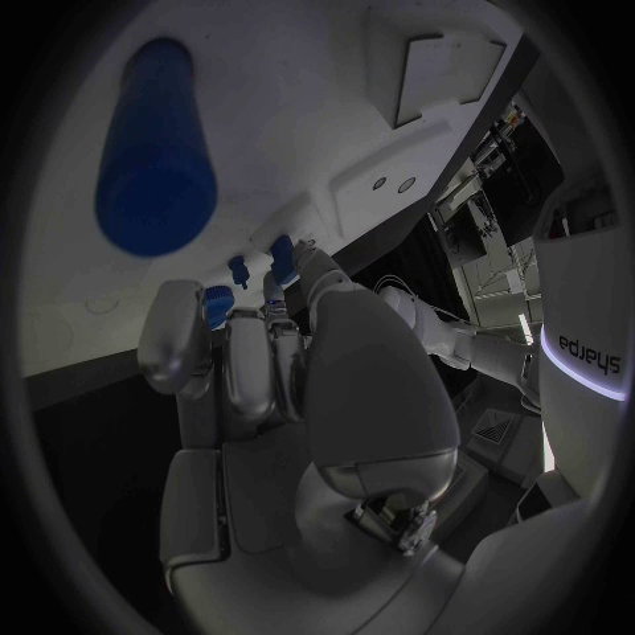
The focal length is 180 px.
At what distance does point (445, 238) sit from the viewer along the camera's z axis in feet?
3.722

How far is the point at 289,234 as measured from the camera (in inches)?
5.39

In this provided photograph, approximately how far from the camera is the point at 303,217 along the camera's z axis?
128 millimetres

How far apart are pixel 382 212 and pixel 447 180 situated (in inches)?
5.89

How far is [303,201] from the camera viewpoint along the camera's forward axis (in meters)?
0.114

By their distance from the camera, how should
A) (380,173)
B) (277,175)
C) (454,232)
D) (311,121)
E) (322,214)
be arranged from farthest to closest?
(454,232) → (322,214) → (380,173) → (277,175) → (311,121)

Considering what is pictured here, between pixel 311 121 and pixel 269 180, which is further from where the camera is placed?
pixel 269 180

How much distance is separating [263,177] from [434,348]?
462 millimetres

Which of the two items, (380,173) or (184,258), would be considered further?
(380,173)

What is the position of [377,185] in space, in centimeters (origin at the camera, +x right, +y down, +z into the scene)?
(5.6, -9.0, 13.2)

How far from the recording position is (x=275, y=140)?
0.063 m

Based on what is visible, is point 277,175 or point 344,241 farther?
point 344,241

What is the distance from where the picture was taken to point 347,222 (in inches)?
7.01

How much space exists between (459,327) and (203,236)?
1.933 ft

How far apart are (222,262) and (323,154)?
3.82 inches

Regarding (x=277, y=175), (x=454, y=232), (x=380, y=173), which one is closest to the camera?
(x=277, y=175)

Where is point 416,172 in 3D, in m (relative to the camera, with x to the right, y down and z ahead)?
(0.103, -0.115, 0.139)

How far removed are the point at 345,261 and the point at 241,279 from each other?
0.280m

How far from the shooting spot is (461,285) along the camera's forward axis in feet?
7.536

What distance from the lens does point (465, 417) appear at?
198.0cm

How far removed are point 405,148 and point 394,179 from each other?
0.114 feet

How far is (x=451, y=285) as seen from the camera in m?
1.111

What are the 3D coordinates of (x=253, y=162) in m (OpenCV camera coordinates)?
(-0.027, -0.057, 0.068)
